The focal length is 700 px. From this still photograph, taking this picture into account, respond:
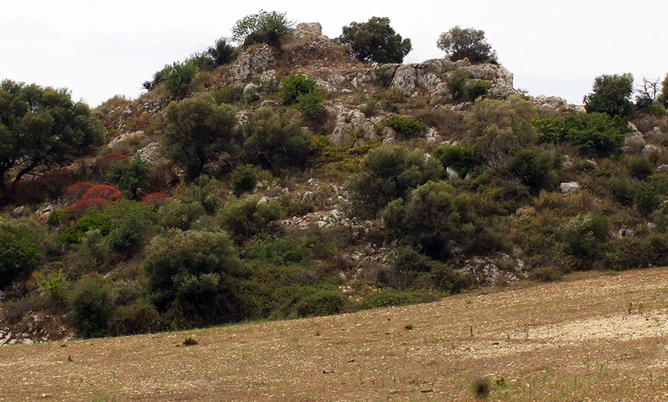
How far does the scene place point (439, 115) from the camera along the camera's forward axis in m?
49.6

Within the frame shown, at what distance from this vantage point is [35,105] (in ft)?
158

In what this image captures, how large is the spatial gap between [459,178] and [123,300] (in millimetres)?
20160

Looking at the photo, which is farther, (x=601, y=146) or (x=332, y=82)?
(x=332, y=82)

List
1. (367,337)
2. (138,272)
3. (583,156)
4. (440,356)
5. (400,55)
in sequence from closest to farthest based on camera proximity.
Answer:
(440,356)
(367,337)
(138,272)
(583,156)
(400,55)

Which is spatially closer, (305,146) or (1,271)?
(1,271)

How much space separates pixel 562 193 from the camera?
3739cm

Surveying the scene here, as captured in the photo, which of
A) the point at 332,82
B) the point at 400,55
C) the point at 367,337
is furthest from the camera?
the point at 400,55

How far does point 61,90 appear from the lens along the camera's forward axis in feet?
163

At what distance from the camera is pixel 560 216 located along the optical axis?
113ft

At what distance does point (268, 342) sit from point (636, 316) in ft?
31.8

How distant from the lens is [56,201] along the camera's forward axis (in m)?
46.3

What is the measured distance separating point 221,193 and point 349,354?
26.5 meters

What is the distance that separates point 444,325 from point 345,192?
801 inches

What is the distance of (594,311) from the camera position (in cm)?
1986

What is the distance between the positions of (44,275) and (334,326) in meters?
16.9

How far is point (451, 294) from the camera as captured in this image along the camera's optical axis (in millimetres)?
28555

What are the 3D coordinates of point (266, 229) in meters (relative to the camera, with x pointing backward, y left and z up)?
(-34.57, 3.37, -1.43)

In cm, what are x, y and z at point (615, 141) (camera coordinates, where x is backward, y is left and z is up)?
(-4303, -1684, 356)

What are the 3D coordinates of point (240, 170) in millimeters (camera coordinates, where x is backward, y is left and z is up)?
(-43278, 5826, 1893)

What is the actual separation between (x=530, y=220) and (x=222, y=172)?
21.4 meters

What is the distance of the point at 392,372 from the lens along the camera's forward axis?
14485 millimetres

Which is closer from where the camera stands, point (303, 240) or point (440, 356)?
point (440, 356)
